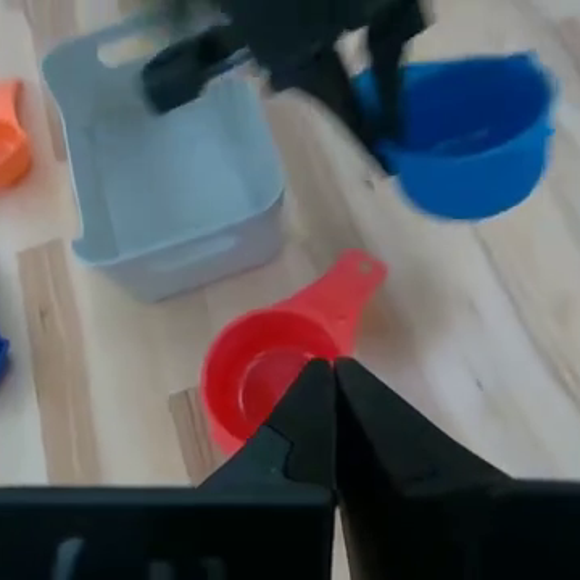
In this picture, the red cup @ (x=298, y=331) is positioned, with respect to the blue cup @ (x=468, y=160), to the left.
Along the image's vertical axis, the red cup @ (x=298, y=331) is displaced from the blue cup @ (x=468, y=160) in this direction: down.
